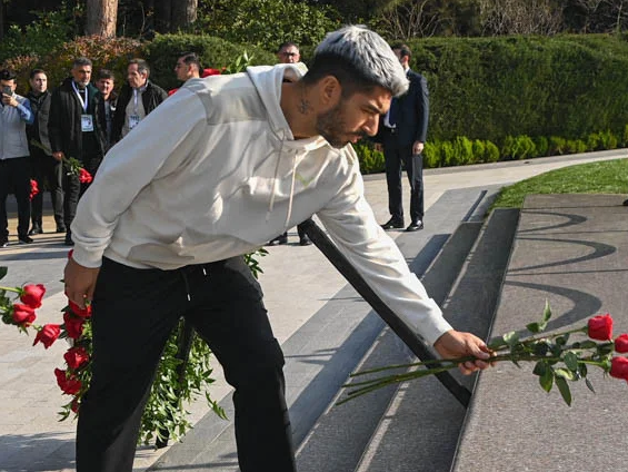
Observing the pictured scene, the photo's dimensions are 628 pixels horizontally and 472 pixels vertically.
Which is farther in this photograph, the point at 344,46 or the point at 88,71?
the point at 88,71

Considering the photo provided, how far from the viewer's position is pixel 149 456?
5285mm

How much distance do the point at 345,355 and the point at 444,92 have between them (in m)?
14.5

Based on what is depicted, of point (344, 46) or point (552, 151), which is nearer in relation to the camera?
point (344, 46)

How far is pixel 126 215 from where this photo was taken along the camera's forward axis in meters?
3.53

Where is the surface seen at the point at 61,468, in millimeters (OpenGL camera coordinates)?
(-1109, -1019, -5145)

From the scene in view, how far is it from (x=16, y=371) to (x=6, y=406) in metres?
0.79

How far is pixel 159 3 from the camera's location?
108 feet

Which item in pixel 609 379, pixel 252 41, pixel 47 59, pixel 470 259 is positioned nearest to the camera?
pixel 609 379

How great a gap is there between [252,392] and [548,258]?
5131 millimetres

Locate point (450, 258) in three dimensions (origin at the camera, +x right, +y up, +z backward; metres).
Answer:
(1.24, -0.21, -10.77)

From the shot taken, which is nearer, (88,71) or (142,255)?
(142,255)

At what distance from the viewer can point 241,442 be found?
3.85 metres

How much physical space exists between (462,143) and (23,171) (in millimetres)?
10290

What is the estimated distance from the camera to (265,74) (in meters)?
3.45

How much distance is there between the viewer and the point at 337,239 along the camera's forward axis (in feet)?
12.3

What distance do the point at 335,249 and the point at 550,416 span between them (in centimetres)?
126

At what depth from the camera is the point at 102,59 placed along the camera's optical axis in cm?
1786

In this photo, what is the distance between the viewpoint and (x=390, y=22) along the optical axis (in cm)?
2639

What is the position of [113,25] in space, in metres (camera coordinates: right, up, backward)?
(-3.49, 3.67, -20.50)

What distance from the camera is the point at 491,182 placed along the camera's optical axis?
18324 millimetres

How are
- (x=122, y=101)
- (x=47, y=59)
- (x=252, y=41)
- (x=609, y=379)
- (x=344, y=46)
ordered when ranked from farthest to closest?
(x=252, y=41) > (x=47, y=59) > (x=122, y=101) > (x=609, y=379) > (x=344, y=46)

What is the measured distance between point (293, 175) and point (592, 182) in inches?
455
